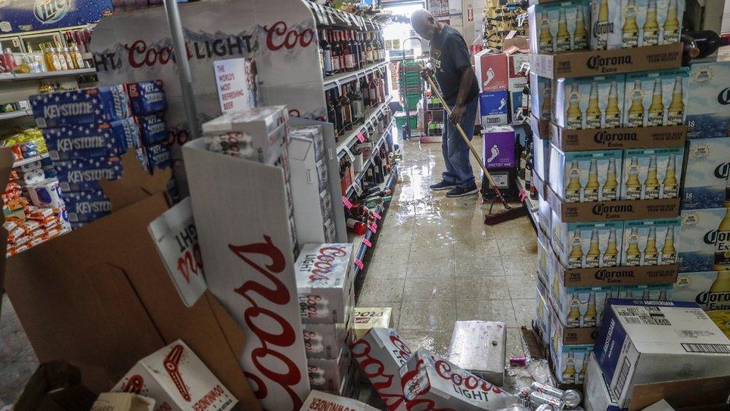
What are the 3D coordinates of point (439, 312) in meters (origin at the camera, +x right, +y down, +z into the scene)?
(0.55, 0.80, 3.35)

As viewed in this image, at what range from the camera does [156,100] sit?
8.48 ft

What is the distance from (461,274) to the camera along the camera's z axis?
153 inches

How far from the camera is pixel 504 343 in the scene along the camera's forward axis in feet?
8.57

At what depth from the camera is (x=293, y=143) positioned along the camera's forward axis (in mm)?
2273

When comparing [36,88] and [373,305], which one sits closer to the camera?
[373,305]

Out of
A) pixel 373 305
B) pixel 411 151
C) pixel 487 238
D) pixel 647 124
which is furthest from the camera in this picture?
pixel 411 151

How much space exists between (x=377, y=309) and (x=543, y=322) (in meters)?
1.07

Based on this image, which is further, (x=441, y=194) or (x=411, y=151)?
(x=411, y=151)

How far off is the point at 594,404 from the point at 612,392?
216mm

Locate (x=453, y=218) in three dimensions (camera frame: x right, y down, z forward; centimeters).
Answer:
(103, 15, 525)

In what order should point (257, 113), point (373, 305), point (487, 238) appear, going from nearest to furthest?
point (257, 113)
point (373, 305)
point (487, 238)

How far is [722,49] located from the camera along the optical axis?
2.39 m

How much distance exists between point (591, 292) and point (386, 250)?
2.46 metres

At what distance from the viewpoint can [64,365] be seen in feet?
5.67

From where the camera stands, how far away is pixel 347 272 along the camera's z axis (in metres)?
2.16

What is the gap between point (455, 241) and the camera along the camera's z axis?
4582 millimetres

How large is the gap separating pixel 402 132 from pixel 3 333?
807 cm

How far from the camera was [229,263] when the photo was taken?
1.71 meters

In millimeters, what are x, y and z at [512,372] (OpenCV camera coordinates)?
(857, 967, 2628)

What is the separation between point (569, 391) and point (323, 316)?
131cm

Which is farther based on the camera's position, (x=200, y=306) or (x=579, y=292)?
(x=579, y=292)

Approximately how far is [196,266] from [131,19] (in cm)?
184
